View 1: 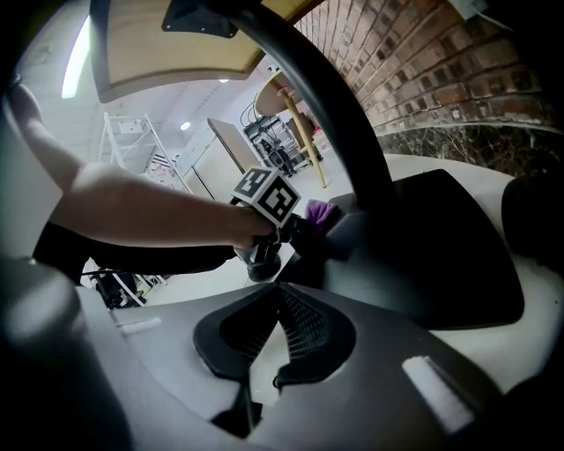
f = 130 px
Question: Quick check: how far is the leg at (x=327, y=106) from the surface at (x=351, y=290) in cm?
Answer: 27.3cm

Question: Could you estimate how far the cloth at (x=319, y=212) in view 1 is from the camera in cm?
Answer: 30.7cm

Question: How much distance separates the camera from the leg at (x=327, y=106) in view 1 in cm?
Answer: 15.7cm

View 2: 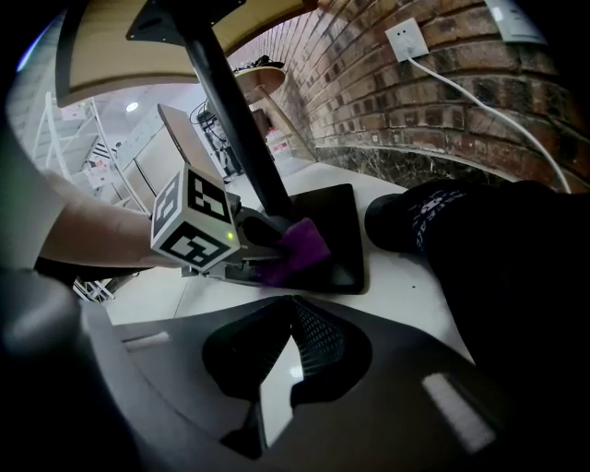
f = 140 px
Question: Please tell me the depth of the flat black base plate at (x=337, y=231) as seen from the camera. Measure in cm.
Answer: 29.2cm

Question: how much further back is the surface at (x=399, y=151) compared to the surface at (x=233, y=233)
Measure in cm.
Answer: 19.1cm

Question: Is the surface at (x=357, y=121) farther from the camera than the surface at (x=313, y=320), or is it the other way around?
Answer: The surface at (x=357, y=121)

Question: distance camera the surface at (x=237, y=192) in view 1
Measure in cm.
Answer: 18.9cm

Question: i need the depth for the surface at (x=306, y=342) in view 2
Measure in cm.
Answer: 8.5cm

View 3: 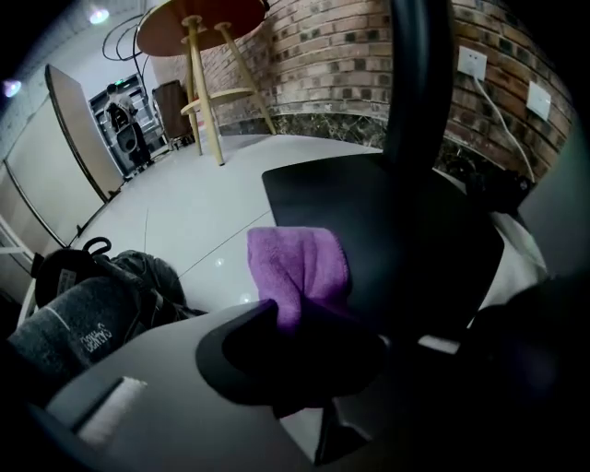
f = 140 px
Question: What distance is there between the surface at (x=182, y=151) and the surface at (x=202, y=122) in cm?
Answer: 45.3cm

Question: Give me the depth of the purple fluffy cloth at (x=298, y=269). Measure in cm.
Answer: 10.5cm

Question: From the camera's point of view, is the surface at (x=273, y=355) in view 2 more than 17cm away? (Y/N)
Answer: N

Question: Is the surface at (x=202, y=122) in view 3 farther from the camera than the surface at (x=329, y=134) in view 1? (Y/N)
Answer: Y

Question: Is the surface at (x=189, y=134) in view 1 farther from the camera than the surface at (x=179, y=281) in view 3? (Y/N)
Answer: Y

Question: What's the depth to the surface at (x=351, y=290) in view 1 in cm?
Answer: 16.5cm

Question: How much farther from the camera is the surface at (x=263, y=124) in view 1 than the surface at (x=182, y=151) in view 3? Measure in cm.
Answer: 250.4cm

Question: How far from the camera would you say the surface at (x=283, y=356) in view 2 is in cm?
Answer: 15.9cm

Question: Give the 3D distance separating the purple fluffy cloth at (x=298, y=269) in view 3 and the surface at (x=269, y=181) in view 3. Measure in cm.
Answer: 20.9cm

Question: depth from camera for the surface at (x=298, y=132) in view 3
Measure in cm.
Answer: 67.0cm

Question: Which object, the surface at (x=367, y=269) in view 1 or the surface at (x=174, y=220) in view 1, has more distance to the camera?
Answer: The surface at (x=367, y=269) in view 1

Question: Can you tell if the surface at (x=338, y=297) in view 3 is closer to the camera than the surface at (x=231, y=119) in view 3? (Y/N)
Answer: Y

